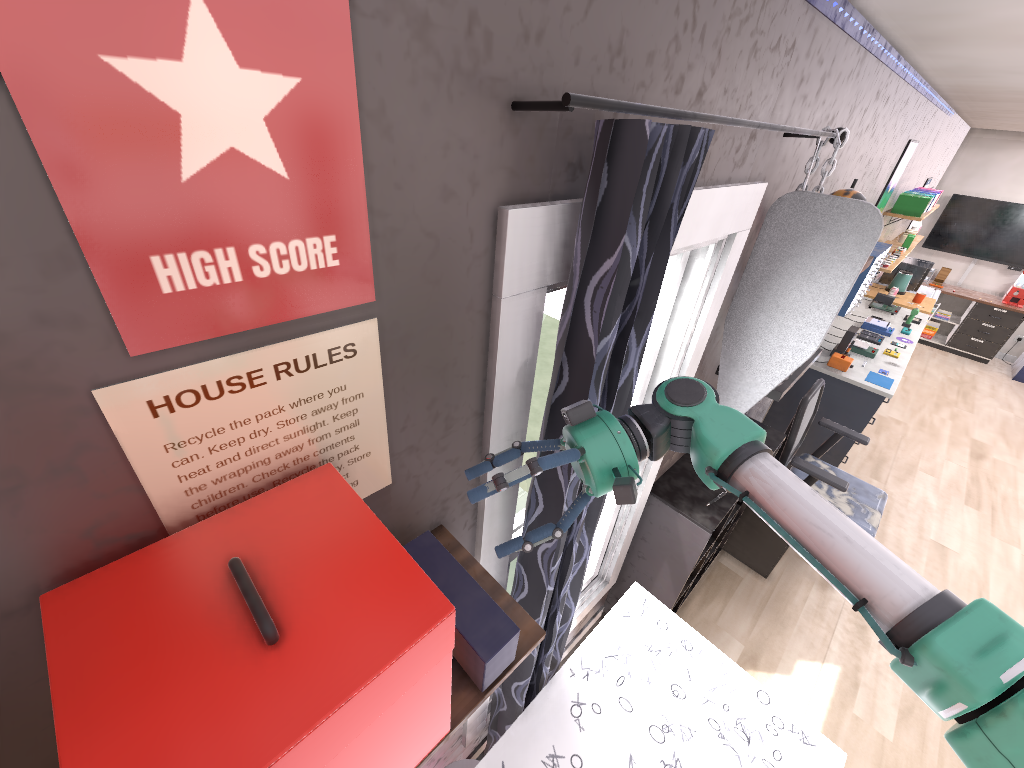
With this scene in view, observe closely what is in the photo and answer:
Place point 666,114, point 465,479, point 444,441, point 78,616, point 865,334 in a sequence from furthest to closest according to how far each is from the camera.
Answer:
point 865,334 > point 465,479 > point 444,441 > point 666,114 > point 78,616

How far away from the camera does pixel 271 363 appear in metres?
0.414

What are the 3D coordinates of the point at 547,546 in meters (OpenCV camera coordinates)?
(0.072, 0.329, 0.865)

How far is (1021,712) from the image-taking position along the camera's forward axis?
0.283 m

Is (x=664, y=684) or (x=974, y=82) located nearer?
(x=664, y=684)

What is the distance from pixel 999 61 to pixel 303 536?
2.436 metres

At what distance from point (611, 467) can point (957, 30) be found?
159.7 cm

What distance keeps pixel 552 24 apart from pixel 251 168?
36.0 centimetres

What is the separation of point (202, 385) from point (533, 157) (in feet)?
1.450

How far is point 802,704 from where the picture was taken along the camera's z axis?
1.956 m

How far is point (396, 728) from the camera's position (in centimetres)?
39.3

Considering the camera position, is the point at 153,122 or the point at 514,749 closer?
the point at 153,122

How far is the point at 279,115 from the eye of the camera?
0.331 metres

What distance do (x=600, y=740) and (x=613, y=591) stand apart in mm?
937

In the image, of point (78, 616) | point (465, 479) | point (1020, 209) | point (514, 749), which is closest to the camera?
point (78, 616)

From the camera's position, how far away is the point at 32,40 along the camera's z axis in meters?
0.238

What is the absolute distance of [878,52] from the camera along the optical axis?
4.281 feet

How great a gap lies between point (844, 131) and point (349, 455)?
4.649 ft

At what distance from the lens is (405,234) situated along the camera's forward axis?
456 millimetres

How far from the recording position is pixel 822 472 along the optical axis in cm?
225.5

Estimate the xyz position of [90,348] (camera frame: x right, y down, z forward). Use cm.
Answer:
(-31.1, -2.6, 31.5)

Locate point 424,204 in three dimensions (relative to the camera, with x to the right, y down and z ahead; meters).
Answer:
(-0.093, -0.192, 0.456)

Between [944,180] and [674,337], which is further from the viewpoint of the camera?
[944,180]
